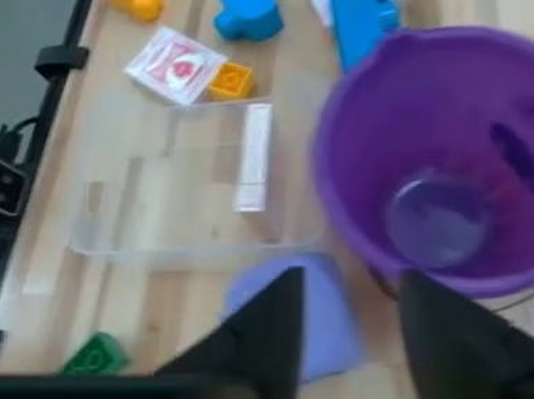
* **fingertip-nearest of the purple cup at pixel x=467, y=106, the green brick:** purple cup
